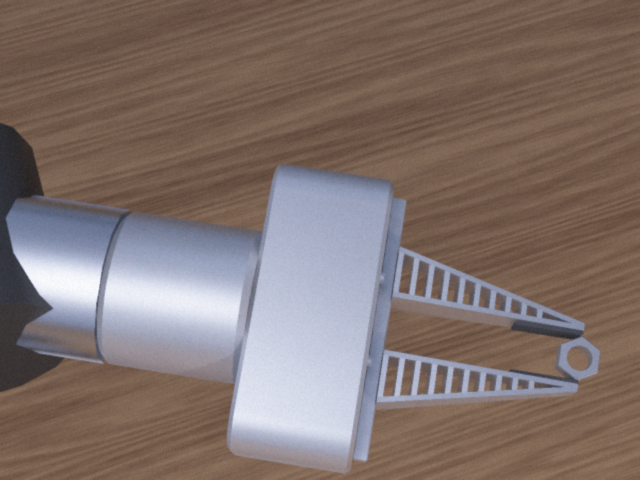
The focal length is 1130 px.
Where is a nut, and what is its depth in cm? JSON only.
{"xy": [587, 349], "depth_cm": 46.3}
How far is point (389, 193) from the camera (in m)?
0.458
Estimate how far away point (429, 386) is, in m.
0.450
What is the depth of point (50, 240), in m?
0.449
